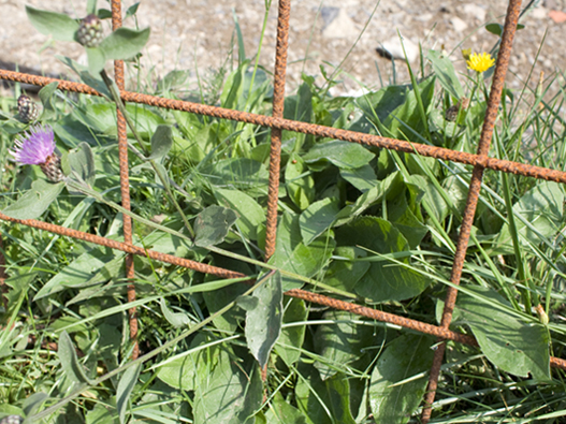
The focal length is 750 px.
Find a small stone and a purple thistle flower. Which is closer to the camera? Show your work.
Small stone: pixel (397, 49), depth ≈ 127.0 cm
Purple thistle flower: pixel (39, 151), depth ≈ 55.9 cm
Compare the depths: 55.9 < 127.0
Closer: purple thistle flower
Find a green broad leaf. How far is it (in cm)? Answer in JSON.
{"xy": [505, 334], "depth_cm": 61.3}
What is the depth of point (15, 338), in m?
0.719
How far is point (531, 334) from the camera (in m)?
0.606
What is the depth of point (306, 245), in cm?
65.8
